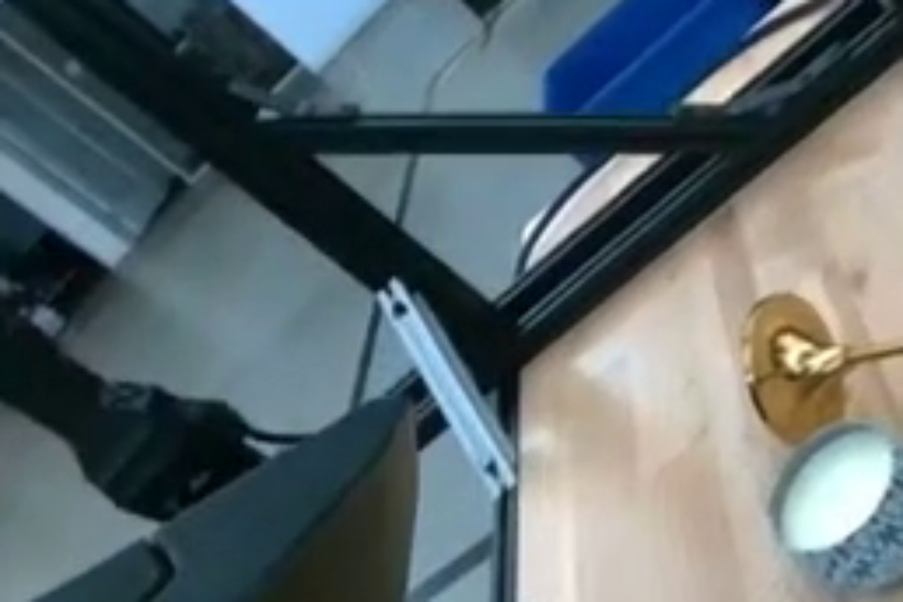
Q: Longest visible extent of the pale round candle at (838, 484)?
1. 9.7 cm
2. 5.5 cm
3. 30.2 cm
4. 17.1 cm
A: 2
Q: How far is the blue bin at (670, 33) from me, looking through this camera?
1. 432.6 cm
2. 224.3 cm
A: 2
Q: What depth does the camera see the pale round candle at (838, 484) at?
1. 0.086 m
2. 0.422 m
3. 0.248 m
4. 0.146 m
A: 2
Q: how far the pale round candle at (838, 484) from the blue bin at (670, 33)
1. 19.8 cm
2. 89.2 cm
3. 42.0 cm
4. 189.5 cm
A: 4
